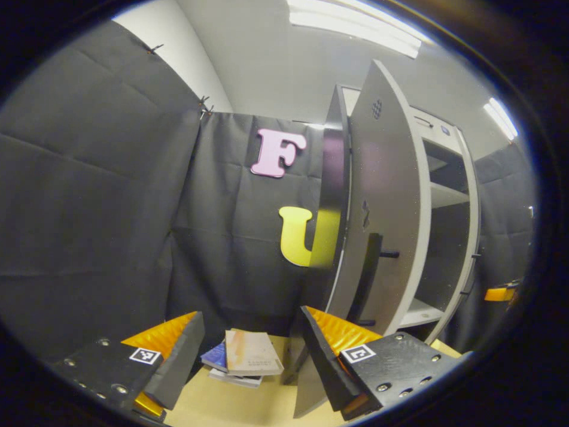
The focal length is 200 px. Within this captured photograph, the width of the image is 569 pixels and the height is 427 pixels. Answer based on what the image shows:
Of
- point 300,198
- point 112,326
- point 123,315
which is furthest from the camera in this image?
point 300,198

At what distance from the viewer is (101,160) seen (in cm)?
38.3

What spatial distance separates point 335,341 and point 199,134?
47.35 inches

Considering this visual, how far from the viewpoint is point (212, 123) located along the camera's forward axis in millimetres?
1013

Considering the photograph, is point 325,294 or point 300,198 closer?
point 325,294

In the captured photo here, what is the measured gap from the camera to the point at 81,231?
319 millimetres

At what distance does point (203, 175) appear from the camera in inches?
35.93

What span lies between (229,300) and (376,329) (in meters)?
0.786

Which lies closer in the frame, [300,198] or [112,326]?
[112,326]

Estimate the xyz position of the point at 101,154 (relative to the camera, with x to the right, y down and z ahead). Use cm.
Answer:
(-57.8, -23.3, 37.7)

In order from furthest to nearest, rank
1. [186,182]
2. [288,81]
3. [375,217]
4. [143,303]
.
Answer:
[288,81], [186,182], [143,303], [375,217]

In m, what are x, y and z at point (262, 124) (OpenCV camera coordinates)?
(-0.111, -0.634, 1.085)

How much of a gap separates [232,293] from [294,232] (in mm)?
456

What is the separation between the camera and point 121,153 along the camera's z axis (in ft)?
1.535

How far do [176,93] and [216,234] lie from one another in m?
0.900

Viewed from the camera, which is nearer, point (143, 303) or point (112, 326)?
point (112, 326)

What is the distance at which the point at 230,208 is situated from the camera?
91.9 centimetres

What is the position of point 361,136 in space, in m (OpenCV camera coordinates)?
(0.185, -0.196, 0.381)

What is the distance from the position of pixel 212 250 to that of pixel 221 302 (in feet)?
0.992

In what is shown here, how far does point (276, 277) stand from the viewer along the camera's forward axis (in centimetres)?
87.9

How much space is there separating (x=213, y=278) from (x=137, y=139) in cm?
78.4

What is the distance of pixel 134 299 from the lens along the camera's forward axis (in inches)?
19.83

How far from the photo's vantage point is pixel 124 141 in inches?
18.52
